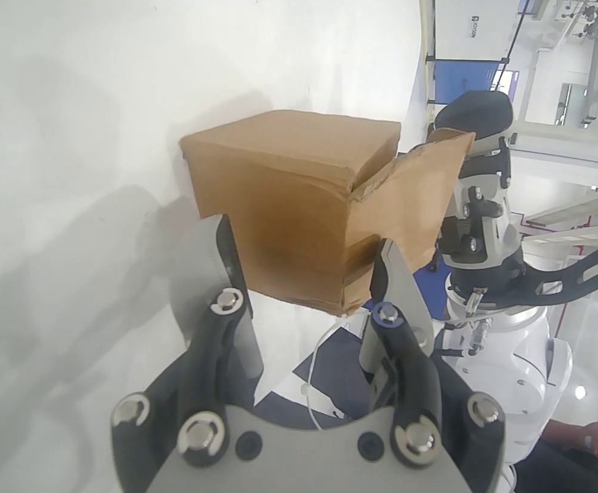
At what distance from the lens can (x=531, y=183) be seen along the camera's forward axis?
5567 mm

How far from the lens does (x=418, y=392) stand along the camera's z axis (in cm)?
6.8

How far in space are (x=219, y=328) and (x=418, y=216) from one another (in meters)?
0.108

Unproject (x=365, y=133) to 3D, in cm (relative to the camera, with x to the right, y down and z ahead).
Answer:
(3.2, -5.5, 13.9)

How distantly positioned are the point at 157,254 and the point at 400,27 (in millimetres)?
496

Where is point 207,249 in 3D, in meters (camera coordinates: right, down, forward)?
(-0.032, 0.001, 0.102)

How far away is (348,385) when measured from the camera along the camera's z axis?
973mm

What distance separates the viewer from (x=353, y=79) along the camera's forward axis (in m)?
0.298

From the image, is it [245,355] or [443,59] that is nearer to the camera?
[245,355]

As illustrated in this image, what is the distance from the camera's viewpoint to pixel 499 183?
8.22 inches

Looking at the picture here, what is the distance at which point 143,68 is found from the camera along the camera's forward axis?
0.351ft

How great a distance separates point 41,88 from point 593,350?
24.378 feet

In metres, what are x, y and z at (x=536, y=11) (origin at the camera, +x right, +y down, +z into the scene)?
(3.936, -3.921, 4.206)

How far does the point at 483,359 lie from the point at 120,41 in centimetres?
31.5

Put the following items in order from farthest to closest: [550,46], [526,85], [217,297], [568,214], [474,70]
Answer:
[568,214]
[526,85]
[550,46]
[474,70]
[217,297]

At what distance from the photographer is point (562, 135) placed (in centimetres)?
449.1

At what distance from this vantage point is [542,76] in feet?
16.152

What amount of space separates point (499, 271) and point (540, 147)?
633.3 cm

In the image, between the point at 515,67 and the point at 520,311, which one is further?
the point at 515,67

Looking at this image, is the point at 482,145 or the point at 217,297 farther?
the point at 482,145

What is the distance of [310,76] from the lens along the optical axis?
0.217 metres

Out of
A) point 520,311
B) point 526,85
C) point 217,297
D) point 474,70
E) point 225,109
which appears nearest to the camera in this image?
point 217,297

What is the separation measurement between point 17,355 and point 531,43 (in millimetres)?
7262
